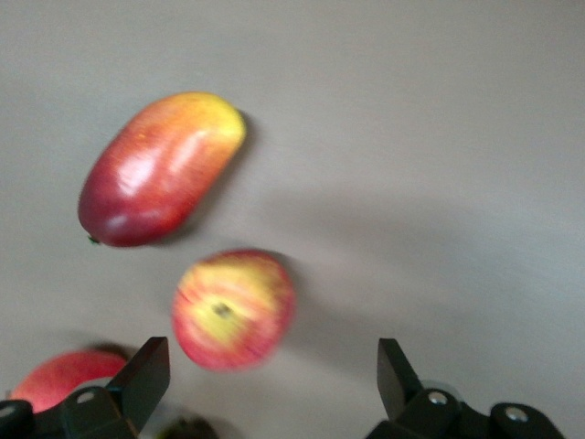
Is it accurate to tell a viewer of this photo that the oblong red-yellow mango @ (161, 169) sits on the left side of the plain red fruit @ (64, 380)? no
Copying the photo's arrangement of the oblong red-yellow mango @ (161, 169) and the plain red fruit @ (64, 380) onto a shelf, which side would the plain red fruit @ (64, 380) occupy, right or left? left
